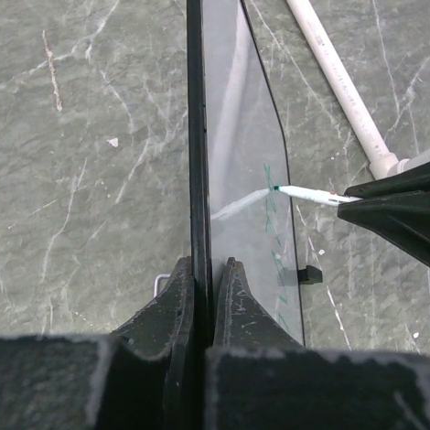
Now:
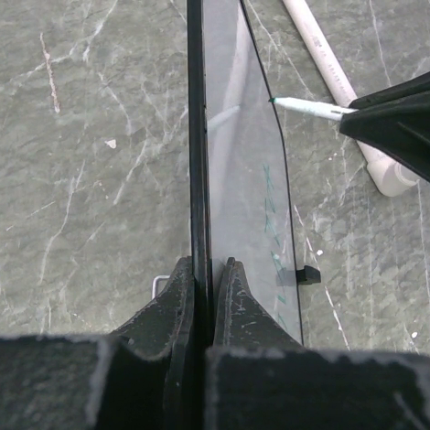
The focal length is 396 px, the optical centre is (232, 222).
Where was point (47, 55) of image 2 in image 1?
[49, 53]
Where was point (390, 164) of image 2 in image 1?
[392, 163]
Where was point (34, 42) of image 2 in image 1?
[36, 40]
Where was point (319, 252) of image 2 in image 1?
[321, 252]
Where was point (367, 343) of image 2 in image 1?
[368, 343]
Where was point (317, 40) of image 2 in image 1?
[320, 39]
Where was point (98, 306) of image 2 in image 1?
[99, 304]
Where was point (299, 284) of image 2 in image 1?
[301, 283]
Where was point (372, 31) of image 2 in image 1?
[376, 30]
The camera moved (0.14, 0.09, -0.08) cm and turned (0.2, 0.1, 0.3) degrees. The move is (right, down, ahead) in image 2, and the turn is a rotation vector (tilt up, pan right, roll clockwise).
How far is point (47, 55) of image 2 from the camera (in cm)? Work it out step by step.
Same point in image 1: (49, 53)
Lens distortion: small
Without the rotation = (49, 53) rotated by (-0.2, -0.1, -0.3) degrees = (48, 55)
Shift in x = 48 - 47 = 1 px, too small to triangulate
Depth by eye ≈ 43.9 cm
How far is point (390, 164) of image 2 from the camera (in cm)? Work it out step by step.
Same point in image 1: (392, 163)
Lens distortion: small
Without the rotation = (392, 163) rotated by (-0.2, -0.1, -0.3) degrees = (391, 164)
Shift in x = 391 - 390 = 1 px, too small to triangulate
Depth by eye ≈ 46.3 cm
